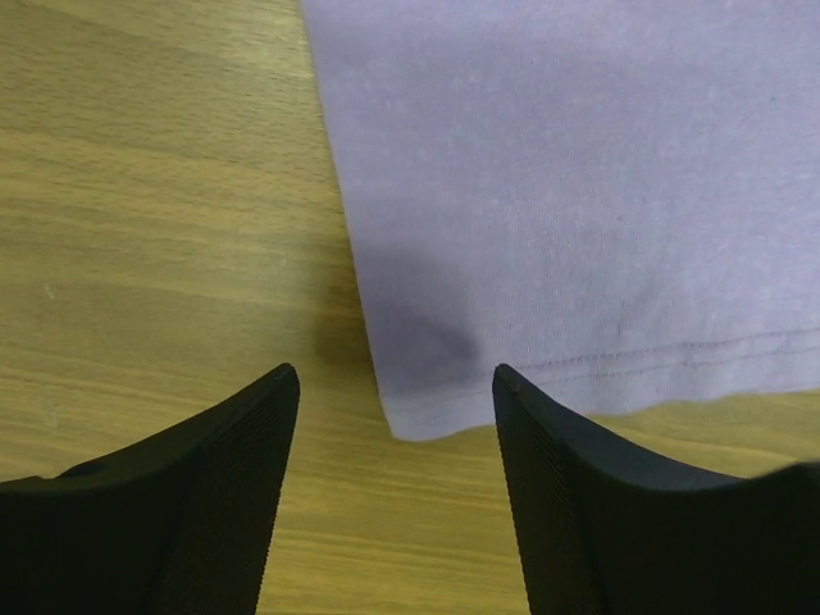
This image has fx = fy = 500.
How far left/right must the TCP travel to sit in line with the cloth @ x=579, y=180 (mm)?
Right 54 millimetres
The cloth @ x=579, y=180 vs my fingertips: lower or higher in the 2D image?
Higher
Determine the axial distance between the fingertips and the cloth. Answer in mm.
39 millimetres
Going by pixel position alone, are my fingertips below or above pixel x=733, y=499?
Above
